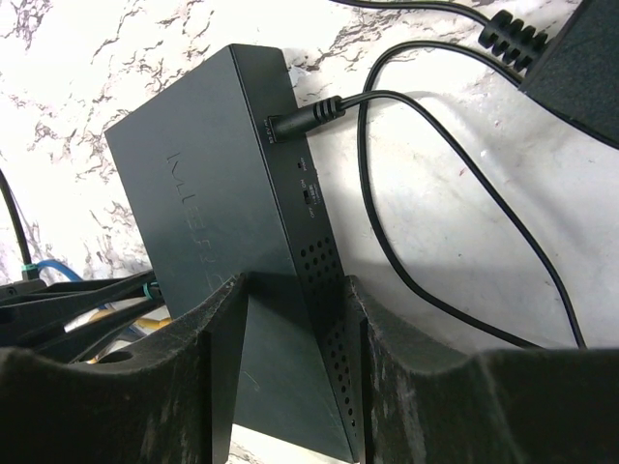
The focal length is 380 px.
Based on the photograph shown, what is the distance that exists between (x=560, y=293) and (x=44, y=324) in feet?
0.74

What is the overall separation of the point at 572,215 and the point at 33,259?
18.95 inches

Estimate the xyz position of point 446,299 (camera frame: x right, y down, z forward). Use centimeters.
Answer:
(4.6, 2.2, 12.9)

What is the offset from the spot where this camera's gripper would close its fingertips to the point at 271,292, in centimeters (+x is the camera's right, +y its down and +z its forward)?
(-0.9, 0.2, -0.8)

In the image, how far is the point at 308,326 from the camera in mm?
134

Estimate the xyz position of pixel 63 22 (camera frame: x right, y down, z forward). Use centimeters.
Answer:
(-14.9, -12.6, 22.3)

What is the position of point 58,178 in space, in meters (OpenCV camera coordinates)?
(-0.201, -0.045, 0.297)

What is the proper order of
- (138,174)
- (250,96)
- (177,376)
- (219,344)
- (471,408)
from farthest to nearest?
(138,174), (250,96), (219,344), (177,376), (471,408)

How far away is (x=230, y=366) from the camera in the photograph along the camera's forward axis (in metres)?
0.11

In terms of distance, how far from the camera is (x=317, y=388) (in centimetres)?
14.3

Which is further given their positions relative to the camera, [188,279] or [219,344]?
[188,279]

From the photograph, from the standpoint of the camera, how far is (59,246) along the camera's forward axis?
0.34 meters

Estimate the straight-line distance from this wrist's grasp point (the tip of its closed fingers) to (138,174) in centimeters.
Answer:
9.0

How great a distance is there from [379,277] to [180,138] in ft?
0.30

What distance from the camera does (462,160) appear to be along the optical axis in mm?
112

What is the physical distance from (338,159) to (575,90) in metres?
0.08

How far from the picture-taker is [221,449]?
0.10 meters

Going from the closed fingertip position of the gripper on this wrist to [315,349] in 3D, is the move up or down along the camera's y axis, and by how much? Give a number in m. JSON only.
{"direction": "down", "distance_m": 0.022}

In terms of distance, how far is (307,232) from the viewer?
13.5 centimetres

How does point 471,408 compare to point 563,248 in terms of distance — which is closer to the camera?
point 471,408

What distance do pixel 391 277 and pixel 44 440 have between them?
11.6cm

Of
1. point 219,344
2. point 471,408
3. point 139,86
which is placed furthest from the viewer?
point 139,86

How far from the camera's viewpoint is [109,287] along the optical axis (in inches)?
8.28

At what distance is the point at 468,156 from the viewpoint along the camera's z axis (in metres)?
0.11

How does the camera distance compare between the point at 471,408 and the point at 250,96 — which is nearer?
the point at 471,408

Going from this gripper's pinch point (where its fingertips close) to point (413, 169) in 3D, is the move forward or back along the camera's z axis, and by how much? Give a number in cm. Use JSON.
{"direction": "back", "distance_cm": 2.7}

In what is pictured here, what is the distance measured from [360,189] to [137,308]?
153 millimetres
